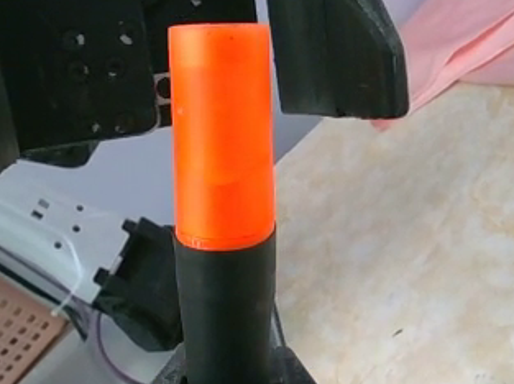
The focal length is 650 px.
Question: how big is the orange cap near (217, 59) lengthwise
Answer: About 32 mm.

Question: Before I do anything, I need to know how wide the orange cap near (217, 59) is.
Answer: My estimate is 15 mm.

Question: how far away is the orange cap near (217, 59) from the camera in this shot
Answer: Its depth is about 89 mm.

